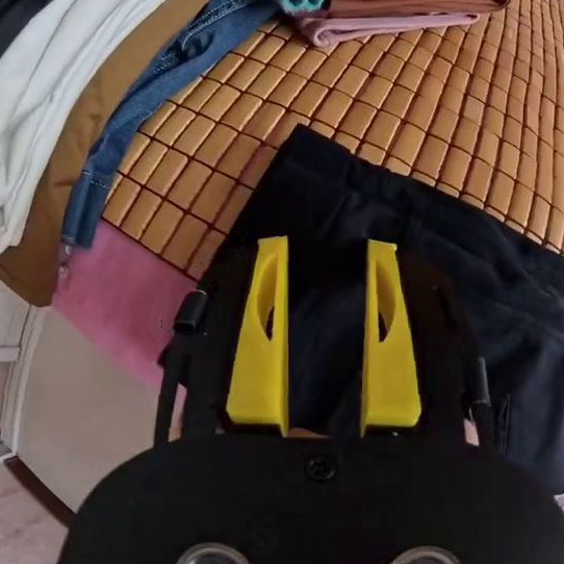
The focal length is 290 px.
- Which of pixel column 556, row 247 and pixel column 125, row 57 is at the front, depth-wise?
- Pixel column 125, row 57.
- What's the range from the camera to pixel column 461, row 111 in millimetres?
- 250 mm.
- please estimate depth for pixel column 502, row 55
Measure in millimetres.
- 253 mm.
- Give me the direct distance from pixel column 125, row 57 to pixel column 502, row 55. Measure in millimetres.
- 477 mm.
- Which of pixel column 548, row 198 and pixel column 81, row 118 is at the front, depth-wise?
- Pixel column 81, row 118.
- Along the viewing direction, how far away is pixel column 502, row 72 in millimetres?
- 251 mm.
